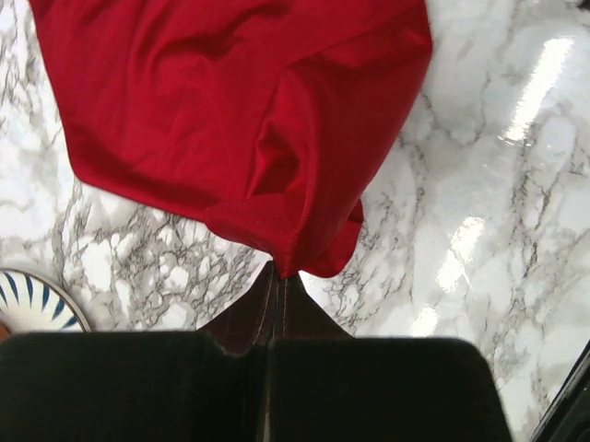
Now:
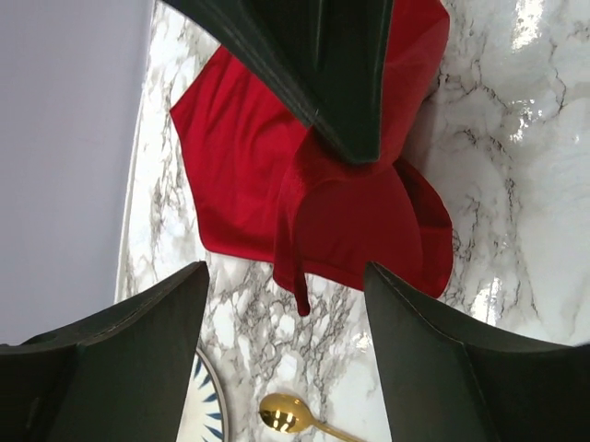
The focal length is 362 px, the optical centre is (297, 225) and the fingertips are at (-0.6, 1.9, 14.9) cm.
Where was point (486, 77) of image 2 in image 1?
[427, 86]
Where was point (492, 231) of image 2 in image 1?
[396, 229]
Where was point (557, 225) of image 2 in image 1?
[445, 235]
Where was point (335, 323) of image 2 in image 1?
[233, 283]
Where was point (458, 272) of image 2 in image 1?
[360, 256]
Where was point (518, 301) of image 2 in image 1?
[400, 288]
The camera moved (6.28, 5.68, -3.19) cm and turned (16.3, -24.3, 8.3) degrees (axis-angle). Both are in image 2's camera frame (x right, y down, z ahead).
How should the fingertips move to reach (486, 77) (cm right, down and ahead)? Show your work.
Match in image 1: (427, 86)
Lens distortion: small
Corrected for the turn = (427, 86) rotated by (-16.3, 24.3, -8.3) degrees = (603, 142)
Shift in x = 603 - 486 = 117 px
Pixels from centre = 603 - 297 = 306 px
Depth = (focal length * move right - pixels from centre * move ahead) / shift = (362 * 6.28 - 306 * (-3.19)) / 117 = (2273.36 - (-976.14)) / 117 = 3249.5 / 117 = 27.8 cm
Right of the camera ~ 14.7 cm
Down from the camera ~ -11.5 cm
Offset = (right, down, depth) - fingertips = (14.7, -11.5, 27.8) - (-0.6, 1.9, 14.9) = (15.3, -13.4, 12.9) cm
Between the fingers? no
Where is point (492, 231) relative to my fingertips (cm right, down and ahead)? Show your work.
Match in image 1: (396, 229)
Lens distortion: small
Corrected for the turn = (396, 229) rotated by (-16.3, 24.3, -8.3) degrees = (615, 319)
Shift in x = 615 - 492 = 123 px
Pixels from centre = 615 - 297 = 318 px
Depth = (focal length * move right - pixels from centre * move ahead) / shift = (362 * 6.28 - 318 * (-3.19)) / 123 = (2273.36 - (-1014.42)) / 123 = 3287.78 / 123 = 26.7 cm
Right of the camera = (x - centre x) * depth / focal length = (492 - 297) * 26.7 / 362 = 14.4 cm
Down from the camera = (y - centre y) * depth / focal length = (231 - 225) * 26.7 / 362 = 0.4 cm
Offset = (right, down, depth) - fingertips = (14.4, 0.4, 26.7) - (-0.6, 1.9, 14.9) = (15.0, -1.5, 11.8) cm
Between the fingers? no
